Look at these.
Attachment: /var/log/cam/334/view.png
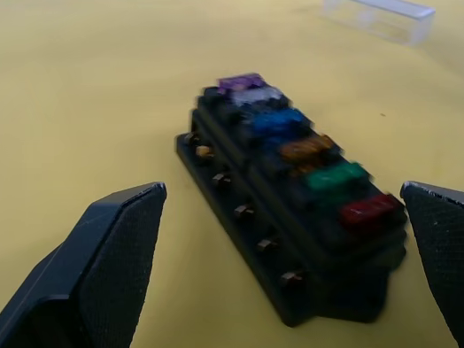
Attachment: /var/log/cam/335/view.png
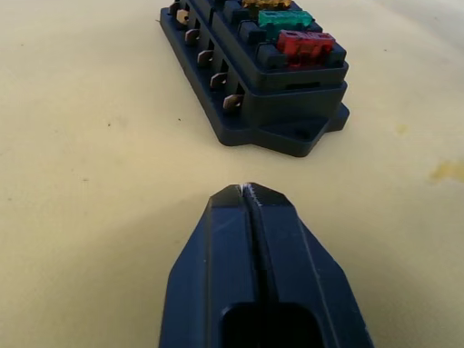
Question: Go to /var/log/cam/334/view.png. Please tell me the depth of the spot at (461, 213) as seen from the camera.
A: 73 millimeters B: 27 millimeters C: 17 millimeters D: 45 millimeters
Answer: A

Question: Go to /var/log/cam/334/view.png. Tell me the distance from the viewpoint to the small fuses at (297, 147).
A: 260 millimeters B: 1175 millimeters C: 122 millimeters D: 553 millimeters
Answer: C

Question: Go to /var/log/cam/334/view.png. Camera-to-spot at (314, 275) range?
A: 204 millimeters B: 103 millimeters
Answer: B

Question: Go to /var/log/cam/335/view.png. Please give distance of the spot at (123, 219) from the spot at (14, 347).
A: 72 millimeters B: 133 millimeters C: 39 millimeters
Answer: C

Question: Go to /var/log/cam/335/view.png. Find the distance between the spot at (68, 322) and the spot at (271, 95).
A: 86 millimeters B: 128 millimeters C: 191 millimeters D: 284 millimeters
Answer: A

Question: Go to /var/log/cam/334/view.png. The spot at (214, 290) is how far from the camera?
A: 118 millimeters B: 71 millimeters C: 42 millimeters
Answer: A

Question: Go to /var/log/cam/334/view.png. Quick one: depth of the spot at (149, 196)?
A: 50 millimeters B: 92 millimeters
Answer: B

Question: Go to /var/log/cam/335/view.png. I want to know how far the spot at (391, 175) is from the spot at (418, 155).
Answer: 20 millimeters

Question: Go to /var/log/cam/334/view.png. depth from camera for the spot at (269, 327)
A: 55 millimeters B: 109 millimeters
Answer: B

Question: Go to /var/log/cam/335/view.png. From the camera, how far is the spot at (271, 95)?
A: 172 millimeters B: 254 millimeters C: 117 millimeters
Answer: C

